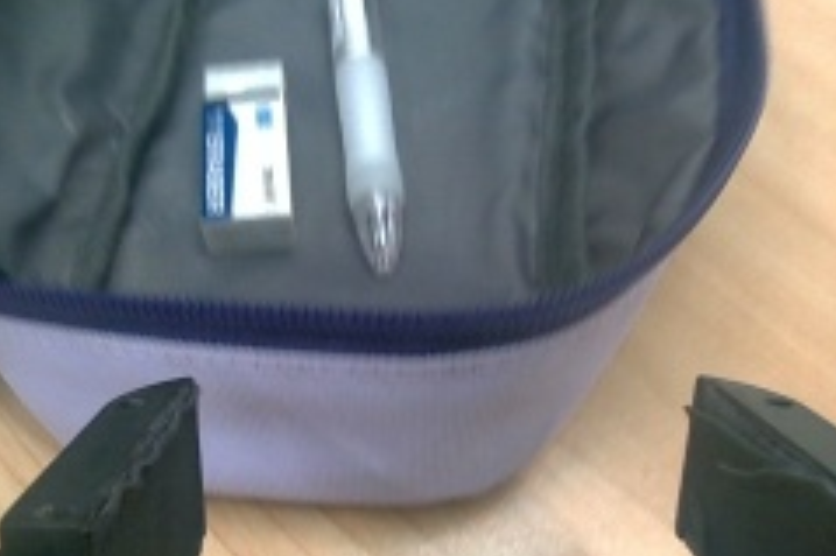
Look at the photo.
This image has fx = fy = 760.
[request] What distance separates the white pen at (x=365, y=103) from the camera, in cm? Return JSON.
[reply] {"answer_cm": 16.1}
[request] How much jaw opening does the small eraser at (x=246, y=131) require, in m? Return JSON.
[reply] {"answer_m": 0.017}
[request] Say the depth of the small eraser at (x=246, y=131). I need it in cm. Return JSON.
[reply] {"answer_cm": 15.6}
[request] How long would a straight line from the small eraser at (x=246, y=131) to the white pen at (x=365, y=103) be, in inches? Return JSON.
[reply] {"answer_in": 1.0}
